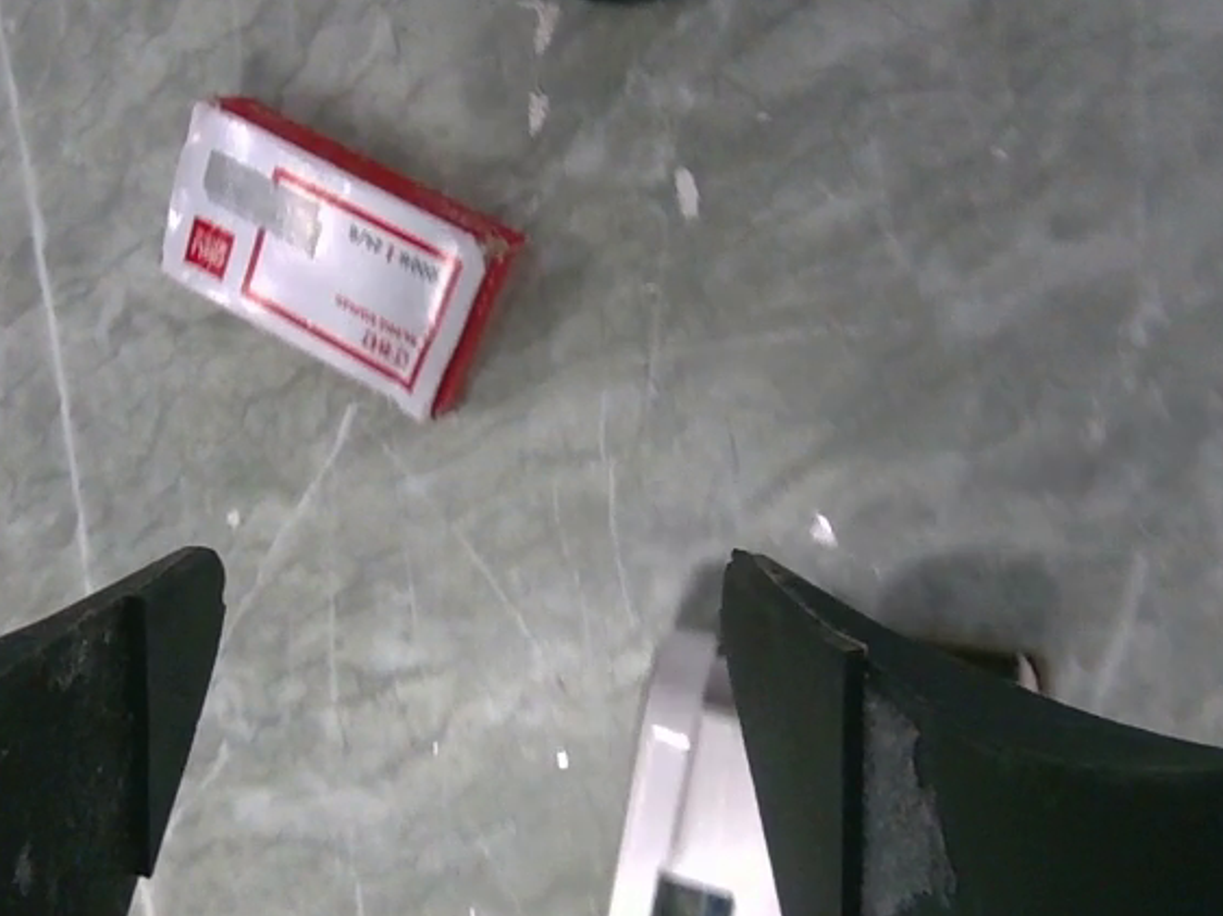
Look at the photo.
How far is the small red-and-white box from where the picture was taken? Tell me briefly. 7.1 inches from the camera.
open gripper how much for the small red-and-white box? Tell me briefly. Around 1.5 inches, I'd say.
